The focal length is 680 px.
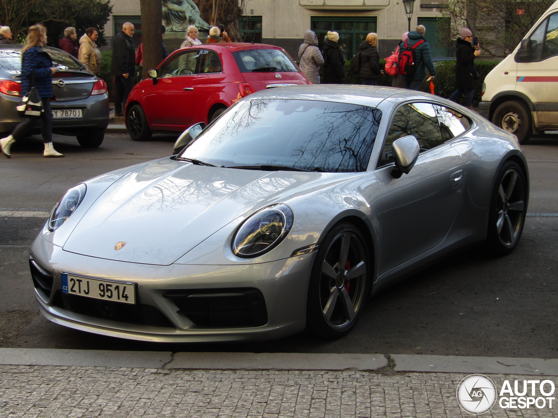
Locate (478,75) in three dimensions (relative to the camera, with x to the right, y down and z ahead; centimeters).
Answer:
(437, -293, 1498)

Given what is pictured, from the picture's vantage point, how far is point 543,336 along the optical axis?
3.75 meters

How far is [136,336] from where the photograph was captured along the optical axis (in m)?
3.28

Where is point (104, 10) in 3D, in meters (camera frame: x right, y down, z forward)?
(-9.32, -10.62, 36.41)

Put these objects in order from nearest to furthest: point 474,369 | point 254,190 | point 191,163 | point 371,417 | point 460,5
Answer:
point 371,417, point 474,369, point 254,190, point 191,163, point 460,5

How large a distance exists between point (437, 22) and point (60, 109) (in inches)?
1176

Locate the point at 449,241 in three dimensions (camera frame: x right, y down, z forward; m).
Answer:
(1.16, 0.22, 4.65)

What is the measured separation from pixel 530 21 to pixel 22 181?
19341 mm

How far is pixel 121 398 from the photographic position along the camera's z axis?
282cm

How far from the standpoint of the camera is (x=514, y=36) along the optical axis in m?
23.4

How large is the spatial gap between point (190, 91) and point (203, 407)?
9.06 metres

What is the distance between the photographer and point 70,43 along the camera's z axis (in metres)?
16.0

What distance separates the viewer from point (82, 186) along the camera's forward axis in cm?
412

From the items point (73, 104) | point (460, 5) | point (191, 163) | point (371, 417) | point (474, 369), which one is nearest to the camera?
point (371, 417)

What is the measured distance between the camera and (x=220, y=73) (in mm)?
10898

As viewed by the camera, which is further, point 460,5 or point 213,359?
point 460,5

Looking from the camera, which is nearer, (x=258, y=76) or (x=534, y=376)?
(x=534, y=376)

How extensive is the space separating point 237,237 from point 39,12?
31955 mm

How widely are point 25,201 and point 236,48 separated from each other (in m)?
4.98

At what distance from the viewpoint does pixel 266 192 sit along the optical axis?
3.69m

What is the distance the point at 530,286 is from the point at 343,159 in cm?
162

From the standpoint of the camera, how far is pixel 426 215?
4340mm

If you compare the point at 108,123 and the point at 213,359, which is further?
the point at 108,123
